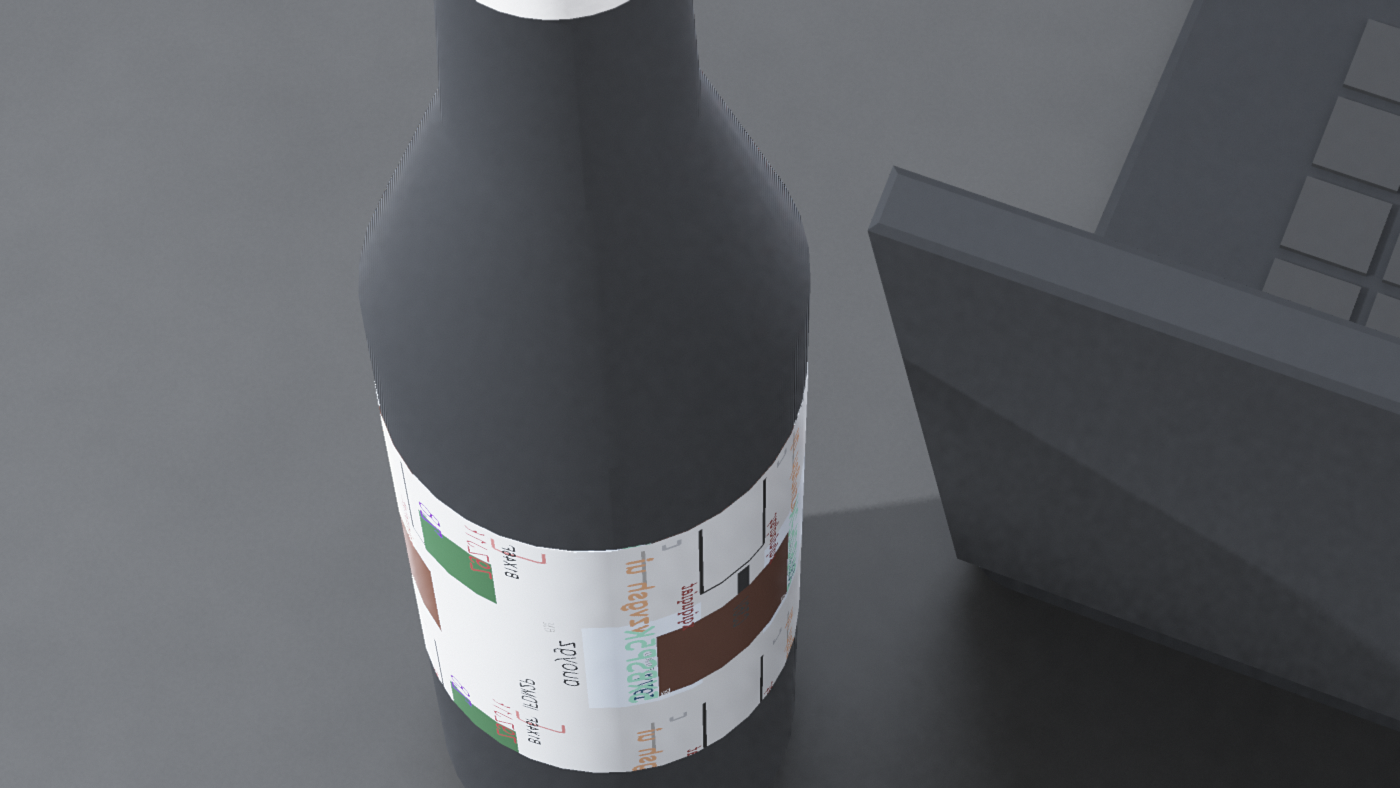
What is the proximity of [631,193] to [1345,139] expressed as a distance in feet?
0.78

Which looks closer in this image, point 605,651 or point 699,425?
point 699,425

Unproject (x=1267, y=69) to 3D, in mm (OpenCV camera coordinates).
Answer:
(105, -60, 593)

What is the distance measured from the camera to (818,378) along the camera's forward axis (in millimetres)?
575

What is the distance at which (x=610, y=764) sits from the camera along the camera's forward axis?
1.613 ft

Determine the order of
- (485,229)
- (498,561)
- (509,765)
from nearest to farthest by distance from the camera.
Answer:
(485,229), (498,561), (509,765)

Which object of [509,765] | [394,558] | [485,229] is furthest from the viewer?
[394,558]

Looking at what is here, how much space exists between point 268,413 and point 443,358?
0.17 meters

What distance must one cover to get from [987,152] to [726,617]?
0.17 meters

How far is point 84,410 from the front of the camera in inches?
22.56

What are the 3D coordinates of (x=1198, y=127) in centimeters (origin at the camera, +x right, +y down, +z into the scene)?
(9.1, -4.9, 58.7)

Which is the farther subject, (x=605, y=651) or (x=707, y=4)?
(x=707, y=4)

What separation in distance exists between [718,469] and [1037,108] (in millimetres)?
203

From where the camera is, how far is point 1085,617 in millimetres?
551

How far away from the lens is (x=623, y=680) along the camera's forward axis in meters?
0.47

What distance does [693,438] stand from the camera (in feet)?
1.35

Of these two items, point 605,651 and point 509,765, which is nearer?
point 605,651

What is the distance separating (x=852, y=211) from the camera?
59.3 centimetres

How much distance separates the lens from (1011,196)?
59.4 centimetres

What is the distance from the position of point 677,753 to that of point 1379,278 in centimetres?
16.5

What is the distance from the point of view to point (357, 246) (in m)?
0.59

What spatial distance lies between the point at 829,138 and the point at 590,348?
212mm

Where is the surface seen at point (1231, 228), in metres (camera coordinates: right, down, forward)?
(0.096, -0.030, 0.576)
